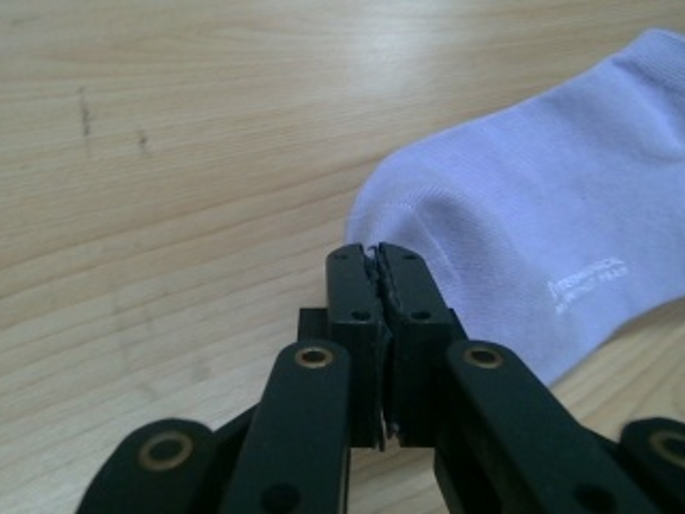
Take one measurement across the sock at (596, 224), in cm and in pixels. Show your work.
Real size ≈ 8.6 cm
Edge pixels: (536, 97), (639, 313)
Size in the image = sqrt((639 - 536)^2 + (313 - 97)^2) = 239 px
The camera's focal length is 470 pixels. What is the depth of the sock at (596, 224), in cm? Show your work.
Distance = focal length * real size / size in the image = 470 * 8.6 / 239 = 16.9 cm
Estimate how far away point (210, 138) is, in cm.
19.5
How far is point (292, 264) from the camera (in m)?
0.169
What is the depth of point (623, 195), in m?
0.160
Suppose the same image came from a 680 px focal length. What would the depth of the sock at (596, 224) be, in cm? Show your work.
Distance = focal length * real size / size in the image = 680 * 8.6 / 239 = 24.5 cm
